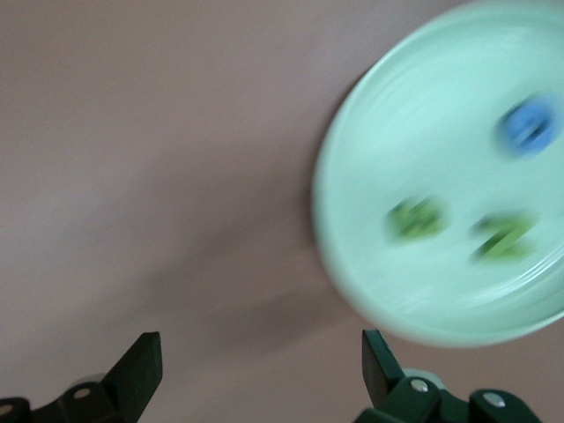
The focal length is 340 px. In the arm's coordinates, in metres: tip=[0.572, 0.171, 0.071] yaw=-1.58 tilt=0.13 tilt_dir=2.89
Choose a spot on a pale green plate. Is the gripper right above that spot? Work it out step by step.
Pale green plate: pixel (397, 115)
Where the gripper would land: (270, 273)
Error right in the picture ≈ 0.078 m
Error up in the picture ≈ 0.106 m
Picture right, in the arm's axes = (cos(yaw), sin(yaw)) = (cos(-1.58), sin(-1.58)) = (-0.009, -1.000)
Picture up, in the arm's axes = (-sin(yaw), cos(yaw)) = (1.000, -0.009)
Move = error right × picture right + error up × picture up = 0.078 × (-0.009, -1.000) + 0.106 × (1.000, -0.009) = (0.105, -0.079) m
Target = tip + move = (0.572, 0.171) + (0.105, -0.079) = (0.677, 0.092) m
Length of the move = √(0.105² + (-0.079)²) = 0.131 m
Lined up (within 0.02 m)? 0.131 ≥ 0.02, so no
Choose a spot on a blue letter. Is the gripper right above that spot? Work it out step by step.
Blue letter: pixel (530, 126)
Where the gripper would land: (270, 273)
Error right in the picture ≈ 0.159 m
Error up in the picture ≈ 0.098 m
Picture right, in the arm's axes = (cos(yaw), sin(yaw)) = (cos(-1.58), sin(-1.58)) = (-0.009, -1.000)
Picture up, in the arm's axes = (-sin(yaw), cos(yaw)) = (1.000, -0.009)
Move = error right × picture right + error up × picture up = 0.159 × (-0.009, -1.000) + 0.098 × (1.000, -0.009) = (0.097, -0.160) m
Target = tip + move = (0.572, 0.171) + (0.097, -0.160) = (0.669, 0.011) m
Length of the move = √(0.097² + (-0.160)²) = 0.187 m
Lined up (within 0.02 m)? 0.187 ≥ 0.02, so no
